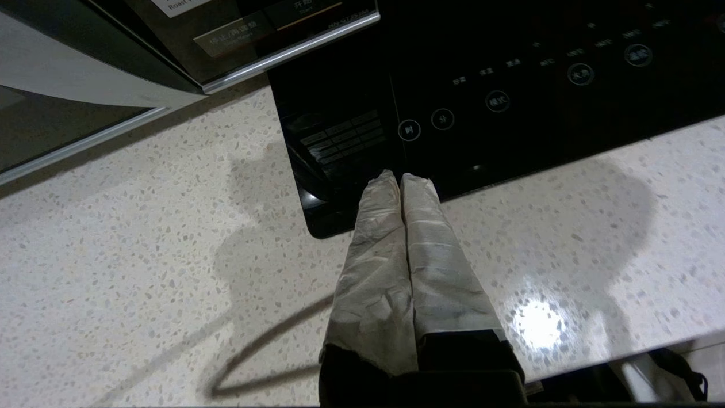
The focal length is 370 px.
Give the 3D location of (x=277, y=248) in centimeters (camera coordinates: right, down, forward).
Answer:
(-5.0, 2.6, 21.7)

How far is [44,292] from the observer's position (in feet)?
0.767

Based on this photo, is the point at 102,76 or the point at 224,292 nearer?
the point at 102,76

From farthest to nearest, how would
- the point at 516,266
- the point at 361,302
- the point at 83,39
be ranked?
1. the point at 516,266
2. the point at 83,39
3. the point at 361,302

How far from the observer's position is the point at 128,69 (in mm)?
144

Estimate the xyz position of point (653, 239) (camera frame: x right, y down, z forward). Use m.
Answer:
(0.144, 0.018, 0.182)

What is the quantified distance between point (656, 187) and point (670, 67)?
6.5 centimetres

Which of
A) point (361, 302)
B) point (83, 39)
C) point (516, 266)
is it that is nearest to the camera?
point (361, 302)

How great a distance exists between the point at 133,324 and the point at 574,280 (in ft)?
0.822

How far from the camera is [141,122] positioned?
0.211 m

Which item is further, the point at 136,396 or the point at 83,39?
the point at 136,396

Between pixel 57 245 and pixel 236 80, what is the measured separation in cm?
16.5

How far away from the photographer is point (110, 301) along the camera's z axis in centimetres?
22.7

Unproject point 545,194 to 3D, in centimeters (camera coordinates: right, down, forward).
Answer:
(9.5, -0.5, 19.2)

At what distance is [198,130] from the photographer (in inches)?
9.27

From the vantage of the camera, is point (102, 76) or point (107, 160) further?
point (107, 160)

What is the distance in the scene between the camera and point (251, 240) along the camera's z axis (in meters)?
0.220

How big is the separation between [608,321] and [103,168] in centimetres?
30.9

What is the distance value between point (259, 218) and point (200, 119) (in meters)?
0.076

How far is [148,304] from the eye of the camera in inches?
8.79

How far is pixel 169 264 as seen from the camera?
22.5 cm

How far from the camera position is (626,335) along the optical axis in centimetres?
18.0
